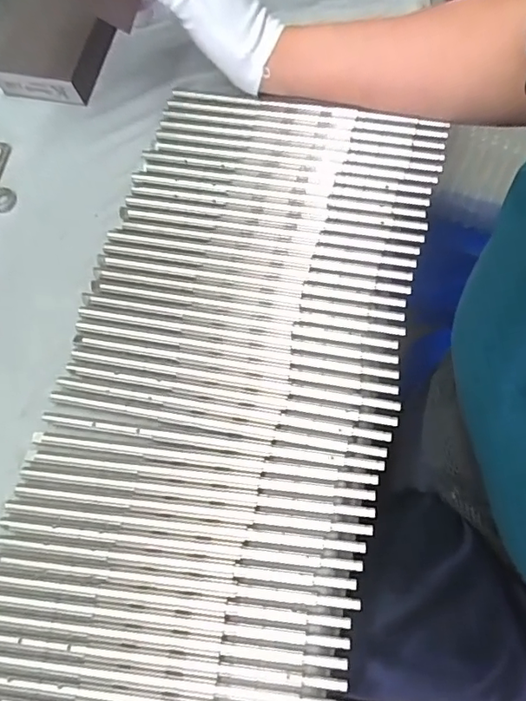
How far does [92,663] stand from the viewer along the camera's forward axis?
29.7 cm

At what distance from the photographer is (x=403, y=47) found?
360 millimetres

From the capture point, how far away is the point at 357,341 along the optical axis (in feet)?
1.110

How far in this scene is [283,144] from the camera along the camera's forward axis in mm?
400

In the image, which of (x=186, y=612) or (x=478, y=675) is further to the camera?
(x=478, y=675)

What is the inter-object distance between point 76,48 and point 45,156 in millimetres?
80

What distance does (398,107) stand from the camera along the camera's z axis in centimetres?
38.2

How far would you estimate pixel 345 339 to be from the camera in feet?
1.116

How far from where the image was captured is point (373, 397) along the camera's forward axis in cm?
32.4

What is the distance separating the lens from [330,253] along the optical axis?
0.363m

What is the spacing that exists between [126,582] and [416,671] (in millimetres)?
196

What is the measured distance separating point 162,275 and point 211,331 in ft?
0.186

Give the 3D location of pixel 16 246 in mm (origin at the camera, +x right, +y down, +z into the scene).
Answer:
(-172, -73, 414)

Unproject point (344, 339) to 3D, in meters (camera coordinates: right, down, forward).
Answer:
(0.054, -0.006, 0.340)

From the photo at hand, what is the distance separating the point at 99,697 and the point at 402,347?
0.258 m

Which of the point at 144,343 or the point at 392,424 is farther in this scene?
the point at 144,343

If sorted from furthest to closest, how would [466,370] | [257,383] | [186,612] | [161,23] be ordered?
1. [161,23]
2. [257,383]
3. [186,612]
4. [466,370]

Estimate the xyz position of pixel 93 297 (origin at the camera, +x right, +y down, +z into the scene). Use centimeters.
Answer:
(-11.1, -3.5, 38.3)

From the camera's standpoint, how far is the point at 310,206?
0.379 m

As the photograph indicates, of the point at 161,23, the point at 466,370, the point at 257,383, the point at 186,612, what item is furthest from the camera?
the point at 161,23

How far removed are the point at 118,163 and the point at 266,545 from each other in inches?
11.57

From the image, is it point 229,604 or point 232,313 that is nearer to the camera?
point 229,604

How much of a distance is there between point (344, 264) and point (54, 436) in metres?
0.215
